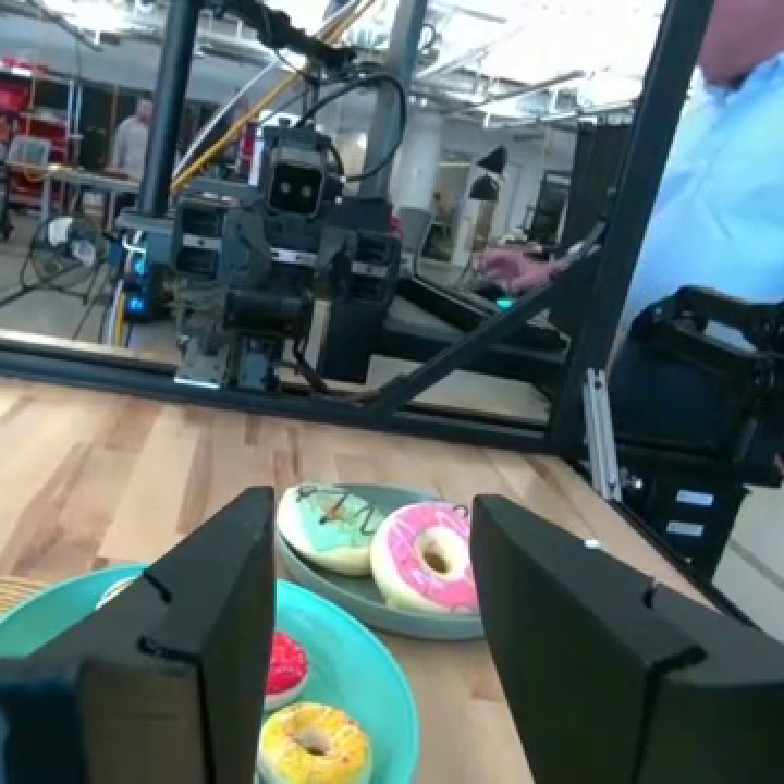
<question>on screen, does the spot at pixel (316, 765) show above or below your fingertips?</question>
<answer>Below</answer>
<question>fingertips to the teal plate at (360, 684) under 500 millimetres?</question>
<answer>Yes</answer>
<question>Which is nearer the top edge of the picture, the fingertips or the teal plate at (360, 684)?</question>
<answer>The fingertips</answer>
